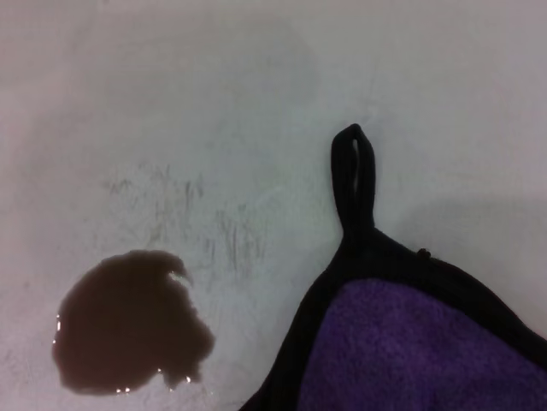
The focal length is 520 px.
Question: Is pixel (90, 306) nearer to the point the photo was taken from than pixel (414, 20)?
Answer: yes

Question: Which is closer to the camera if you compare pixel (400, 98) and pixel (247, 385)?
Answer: pixel (247, 385)

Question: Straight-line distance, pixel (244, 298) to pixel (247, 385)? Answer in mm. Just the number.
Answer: 31

